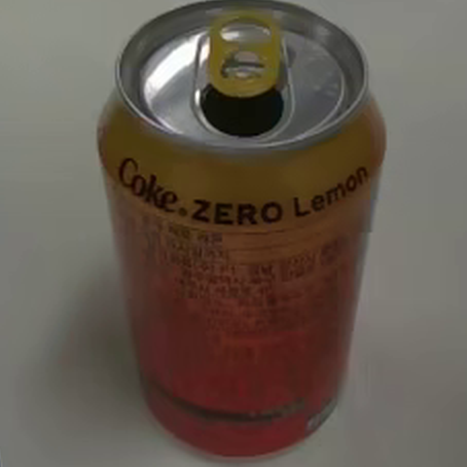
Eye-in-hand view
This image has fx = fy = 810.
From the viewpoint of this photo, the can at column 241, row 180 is 0.16 m away.
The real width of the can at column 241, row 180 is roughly 0.06 m.
